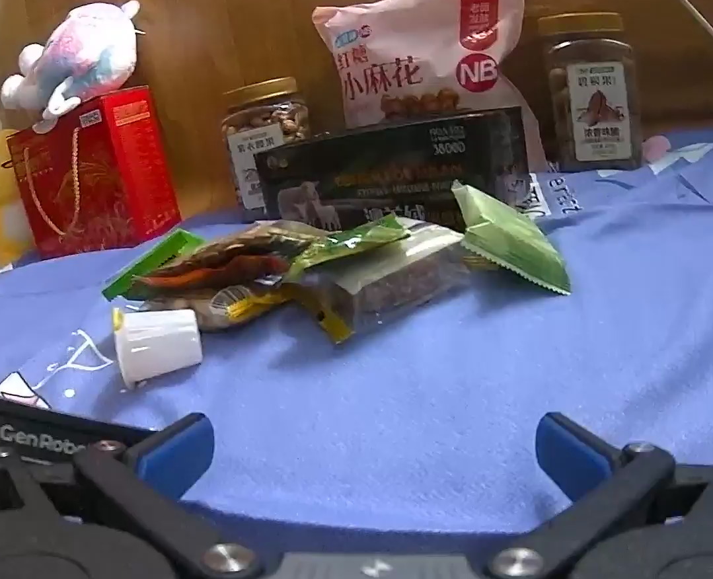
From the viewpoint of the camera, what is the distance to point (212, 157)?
64.5cm

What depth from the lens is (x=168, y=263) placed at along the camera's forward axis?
291 mm

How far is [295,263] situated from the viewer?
253 mm

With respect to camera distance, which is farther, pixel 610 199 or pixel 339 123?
pixel 339 123

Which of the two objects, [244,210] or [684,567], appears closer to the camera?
[684,567]

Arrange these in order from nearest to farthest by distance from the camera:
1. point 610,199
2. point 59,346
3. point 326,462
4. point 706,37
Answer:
point 326,462, point 59,346, point 610,199, point 706,37

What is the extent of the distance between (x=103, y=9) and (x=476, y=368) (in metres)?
0.631

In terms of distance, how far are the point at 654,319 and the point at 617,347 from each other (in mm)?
30

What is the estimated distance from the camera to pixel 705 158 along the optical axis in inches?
14.48

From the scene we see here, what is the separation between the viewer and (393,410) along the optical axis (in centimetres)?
19.8

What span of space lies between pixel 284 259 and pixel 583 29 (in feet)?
1.212

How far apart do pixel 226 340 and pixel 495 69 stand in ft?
1.204

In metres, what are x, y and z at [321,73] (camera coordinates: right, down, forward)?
(-0.045, -0.267, 0.569)

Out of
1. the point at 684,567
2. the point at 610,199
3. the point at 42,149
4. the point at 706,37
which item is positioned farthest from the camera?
the point at 42,149

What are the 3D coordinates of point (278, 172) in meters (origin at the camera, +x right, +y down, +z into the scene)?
(-0.066, -0.098, 0.404)

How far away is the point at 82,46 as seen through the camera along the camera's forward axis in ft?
1.550

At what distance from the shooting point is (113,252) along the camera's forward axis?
0.548 metres

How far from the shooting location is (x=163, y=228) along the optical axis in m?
0.621

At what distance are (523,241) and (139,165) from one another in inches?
19.79

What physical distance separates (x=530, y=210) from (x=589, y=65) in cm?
17.6

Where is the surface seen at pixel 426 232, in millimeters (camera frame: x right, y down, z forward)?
(41, -33, 285)

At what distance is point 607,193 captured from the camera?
0.370 meters
